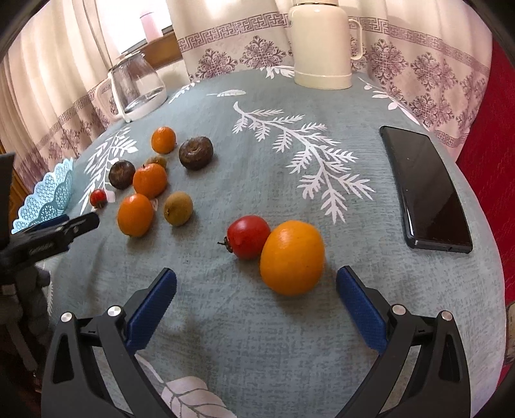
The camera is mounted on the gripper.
Wedging a spacer between the kettle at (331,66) and the fruit at (247,234), should it be placed just right or left of the kettle in the image? -> left
If I drag the kettle straight away from the fruit at (247,234), which way does it move in the image, right or left? -> right
If the gripper traveled in a straight line from the camera to each object, which trip would be longer, the fruit at (247,234) or the kettle? -> the kettle
Does `assert z(the kettle) >= z(the orange at (292,256))` pass, with z the distance along the camera's optical axis? -> yes
Reading the picture upward from its lower edge, which comes last, the kettle or the orange at (292,256)? -> the kettle
With scissors working down from the picture's top, which of the fruit at (247,234) or the kettle do they reach first? -> the kettle
